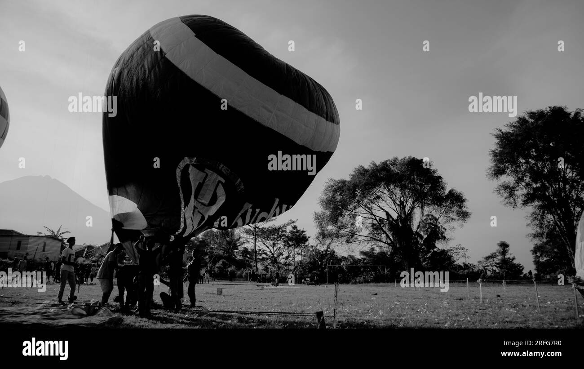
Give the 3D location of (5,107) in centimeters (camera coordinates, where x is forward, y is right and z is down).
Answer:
(1906, -1640, -439)

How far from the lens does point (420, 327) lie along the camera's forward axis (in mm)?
6789

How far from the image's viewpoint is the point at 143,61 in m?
7.98

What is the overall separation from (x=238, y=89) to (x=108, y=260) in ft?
20.4

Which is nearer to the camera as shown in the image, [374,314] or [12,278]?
[374,314]

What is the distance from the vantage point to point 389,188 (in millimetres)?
38312

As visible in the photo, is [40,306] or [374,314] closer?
[40,306]

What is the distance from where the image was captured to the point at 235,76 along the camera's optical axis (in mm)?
7180

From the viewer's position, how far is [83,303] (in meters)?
9.15

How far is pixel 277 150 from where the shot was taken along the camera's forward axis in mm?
7863

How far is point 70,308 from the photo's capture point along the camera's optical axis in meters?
6.58

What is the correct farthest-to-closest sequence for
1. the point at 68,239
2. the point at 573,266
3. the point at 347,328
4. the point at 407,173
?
the point at 407,173 → the point at 573,266 → the point at 68,239 → the point at 347,328

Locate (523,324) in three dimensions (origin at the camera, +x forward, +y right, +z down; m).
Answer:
(7.46, 5.19, 3.14)

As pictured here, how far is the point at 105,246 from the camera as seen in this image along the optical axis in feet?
99.4

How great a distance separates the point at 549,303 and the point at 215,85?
532 inches

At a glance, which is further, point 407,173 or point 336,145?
point 407,173

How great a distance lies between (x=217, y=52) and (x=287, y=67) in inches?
65.2

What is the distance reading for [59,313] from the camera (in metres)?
5.88

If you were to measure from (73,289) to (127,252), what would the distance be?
208 centimetres

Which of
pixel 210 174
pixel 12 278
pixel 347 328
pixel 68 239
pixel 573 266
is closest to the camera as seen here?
pixel 347 328

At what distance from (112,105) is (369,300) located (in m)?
11.7

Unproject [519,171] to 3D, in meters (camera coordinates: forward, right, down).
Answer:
(27.00, 18.39, -1.06)

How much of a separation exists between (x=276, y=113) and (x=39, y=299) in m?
9.52
